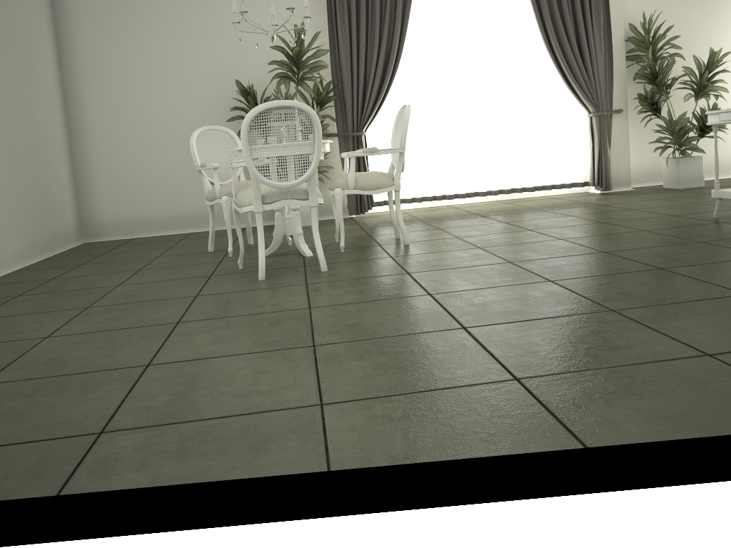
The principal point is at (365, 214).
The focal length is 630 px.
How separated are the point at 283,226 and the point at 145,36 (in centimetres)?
339

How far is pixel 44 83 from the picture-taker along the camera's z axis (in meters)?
6.28

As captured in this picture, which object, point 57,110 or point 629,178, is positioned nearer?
point 57,110

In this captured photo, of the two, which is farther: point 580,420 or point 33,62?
point 33,62

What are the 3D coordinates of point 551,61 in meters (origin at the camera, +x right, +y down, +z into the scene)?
(2.17, -1.78, 7.35)

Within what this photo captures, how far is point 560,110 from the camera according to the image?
289 inches

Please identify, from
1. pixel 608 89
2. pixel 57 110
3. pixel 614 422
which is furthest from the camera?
pixel 608 89

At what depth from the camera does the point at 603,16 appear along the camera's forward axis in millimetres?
7214

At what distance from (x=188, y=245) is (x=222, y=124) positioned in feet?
5.56

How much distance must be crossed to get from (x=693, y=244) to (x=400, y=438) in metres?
2.94

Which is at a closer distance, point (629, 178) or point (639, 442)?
point (639, 442)

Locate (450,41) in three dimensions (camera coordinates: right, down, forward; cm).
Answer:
(96, -197, 715)

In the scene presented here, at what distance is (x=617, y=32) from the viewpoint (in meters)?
7.44

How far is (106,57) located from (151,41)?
1.66ft

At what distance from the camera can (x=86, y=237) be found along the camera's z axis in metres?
6.94

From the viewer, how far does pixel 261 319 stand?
287 cm

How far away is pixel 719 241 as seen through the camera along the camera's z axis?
380cm

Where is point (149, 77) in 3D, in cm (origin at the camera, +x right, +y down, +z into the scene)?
(-236, -150, 687)

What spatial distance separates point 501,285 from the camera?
3.13 metres

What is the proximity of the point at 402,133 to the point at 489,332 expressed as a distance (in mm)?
2530

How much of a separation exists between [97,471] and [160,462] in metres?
0.15

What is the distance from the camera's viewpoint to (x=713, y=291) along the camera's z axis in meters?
2.68

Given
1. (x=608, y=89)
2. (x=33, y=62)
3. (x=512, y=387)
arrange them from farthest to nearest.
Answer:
(x=608, y=89), (x=33, y=62), (x=512, y=387)
